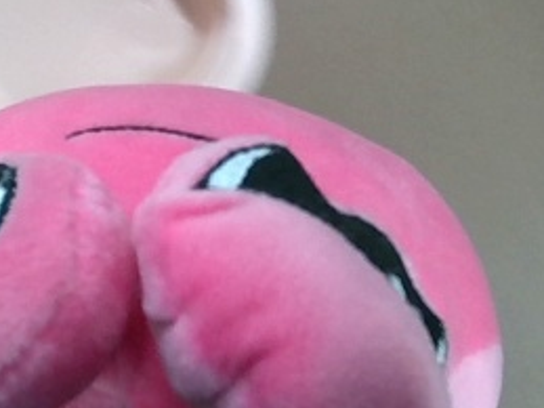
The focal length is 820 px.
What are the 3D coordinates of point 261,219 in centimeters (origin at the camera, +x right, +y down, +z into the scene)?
(-0.2, 0.2, 12.0)

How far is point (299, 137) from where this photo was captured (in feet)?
0.573

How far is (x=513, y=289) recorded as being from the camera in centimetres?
54.7

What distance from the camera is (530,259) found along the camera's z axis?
542 mm

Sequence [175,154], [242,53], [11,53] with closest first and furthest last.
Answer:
[175,154]
[242,53]
[11,53]

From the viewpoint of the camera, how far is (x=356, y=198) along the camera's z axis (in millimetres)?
168

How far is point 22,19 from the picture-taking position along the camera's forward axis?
1.512 feet

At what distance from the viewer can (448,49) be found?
0.498 meters

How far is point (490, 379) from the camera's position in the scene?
0.188 metres

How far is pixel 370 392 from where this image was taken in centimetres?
10.7

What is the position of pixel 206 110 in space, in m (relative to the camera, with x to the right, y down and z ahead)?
(-0.015, -0.021, 0.183)

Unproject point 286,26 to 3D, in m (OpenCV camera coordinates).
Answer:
(0.008, -0.107, 0.484)

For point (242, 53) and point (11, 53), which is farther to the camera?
point (11, 53)

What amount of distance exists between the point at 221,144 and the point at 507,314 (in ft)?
1.474

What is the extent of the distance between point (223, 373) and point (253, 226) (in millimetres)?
21

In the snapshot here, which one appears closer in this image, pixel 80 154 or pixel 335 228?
pixel 335 228

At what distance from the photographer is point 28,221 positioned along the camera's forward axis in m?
0.121

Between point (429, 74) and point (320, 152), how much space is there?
34.7cm

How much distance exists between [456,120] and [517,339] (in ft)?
0.517

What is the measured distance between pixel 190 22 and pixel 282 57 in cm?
6.2

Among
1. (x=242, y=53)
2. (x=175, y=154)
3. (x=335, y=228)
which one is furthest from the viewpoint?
(x=242, y=53)

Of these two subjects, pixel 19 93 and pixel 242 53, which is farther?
pixel 19 93

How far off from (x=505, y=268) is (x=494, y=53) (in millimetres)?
141
